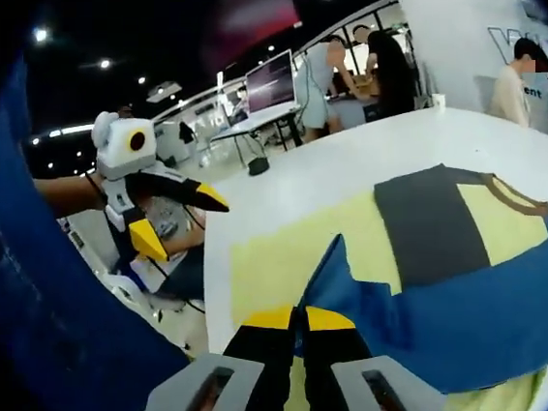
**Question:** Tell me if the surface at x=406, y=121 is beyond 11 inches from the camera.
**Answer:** yes

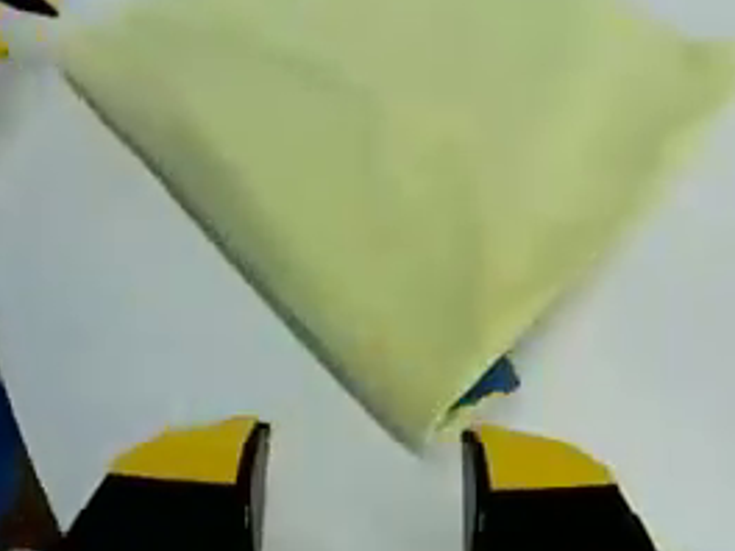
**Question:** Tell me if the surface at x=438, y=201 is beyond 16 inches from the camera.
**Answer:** no

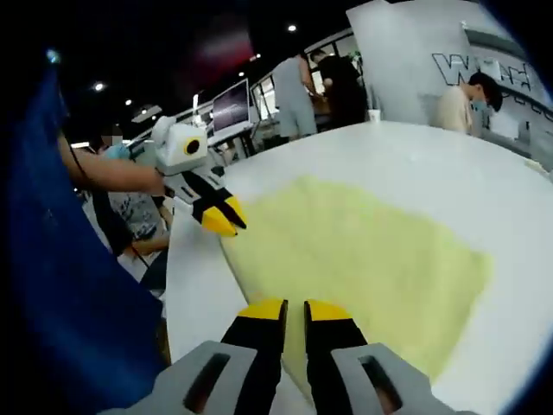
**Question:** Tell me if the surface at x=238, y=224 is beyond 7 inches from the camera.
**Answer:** yes

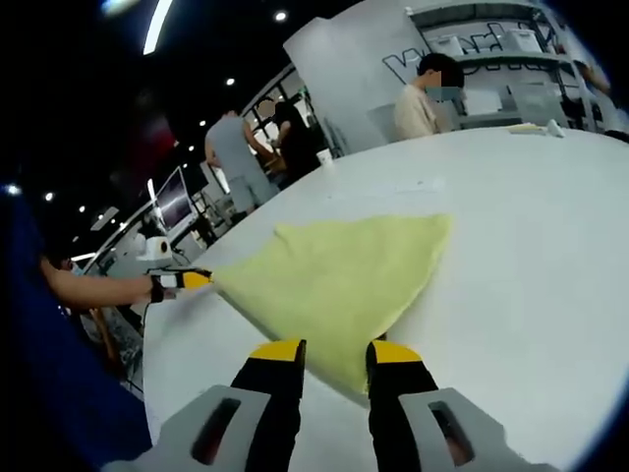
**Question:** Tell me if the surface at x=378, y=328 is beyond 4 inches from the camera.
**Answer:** yes

